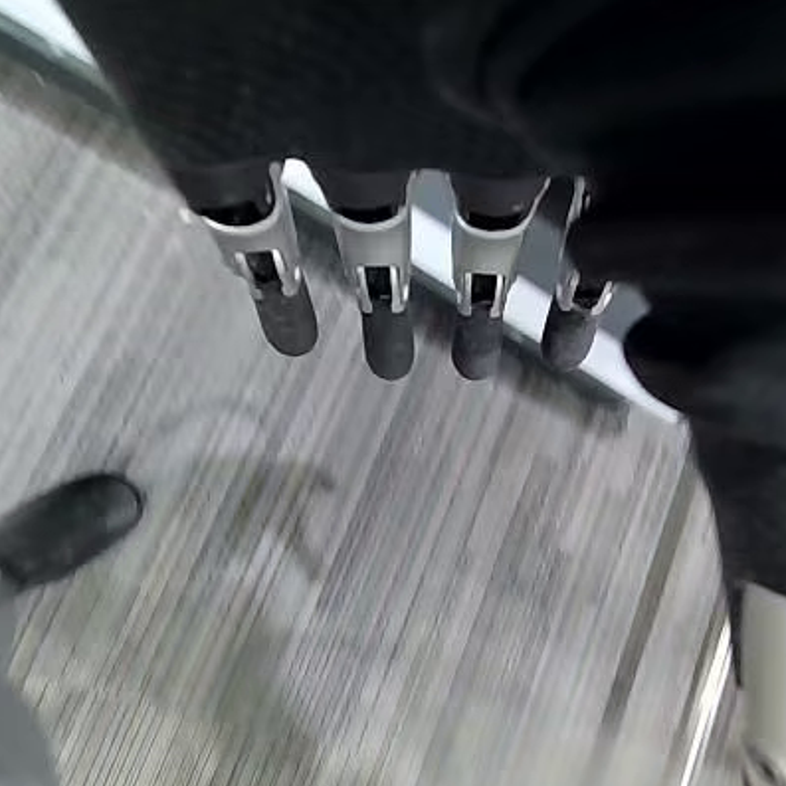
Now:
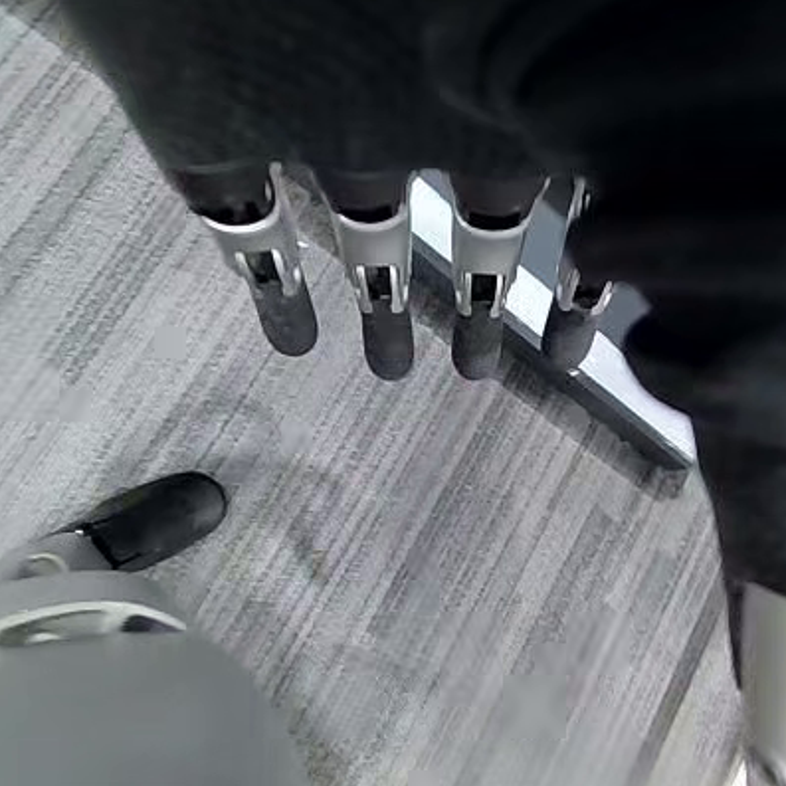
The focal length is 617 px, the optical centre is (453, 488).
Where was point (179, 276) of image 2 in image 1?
[51, 264]
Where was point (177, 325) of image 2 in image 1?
[57, 318]
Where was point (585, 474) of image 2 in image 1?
[524, 422]
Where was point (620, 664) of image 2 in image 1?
[582, 606]
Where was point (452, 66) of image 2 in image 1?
on the gripper
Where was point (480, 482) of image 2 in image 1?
[414, 444]
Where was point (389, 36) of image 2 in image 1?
on the gripper
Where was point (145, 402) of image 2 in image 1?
[36, 405]
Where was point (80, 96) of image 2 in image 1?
out of view
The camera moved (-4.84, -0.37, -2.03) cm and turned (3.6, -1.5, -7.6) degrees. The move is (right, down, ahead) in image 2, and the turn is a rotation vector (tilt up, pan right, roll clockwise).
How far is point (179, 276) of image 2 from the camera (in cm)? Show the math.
Same point in image 1: (51, 264)
Lens distortion: small
Corrected for the turn = (51, 264) rotated by (-3.6, 1.5, 7.6) degrees = (111, 262)
Shift in x = 111 - 179 = -68 px
Pixels from centre = 111 - 453 = -342 px
Depth = (focal length · move right - pixels from centre · move ahead) / shift = (617 · (-4.84) - (-342) · (-2.03)) / (-68) = (-2986.28 - 694.26) / (-68) = -3680.54 / (-68) = 54.1 cm
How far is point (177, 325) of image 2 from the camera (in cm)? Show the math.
Same point in image 1: (57, 318)
Lens distortion: small
Corrected for the turn = (57, 318) rotated by (-3.6, 1.5, 7.6) degrees = (108, 313)
Shift in x = 108 - 177 = -69 px
Pixels from centre = 108 - 453 = -345 px
Depth = (focal length · move right - pixels from centre · move ahead) / shift = (617 · (-4.84) - (-345) · (-2.03)) / (-69) = (-2986.28 - 700.35) / (-69) = -3686.63 / (-69) = 53.4 cm
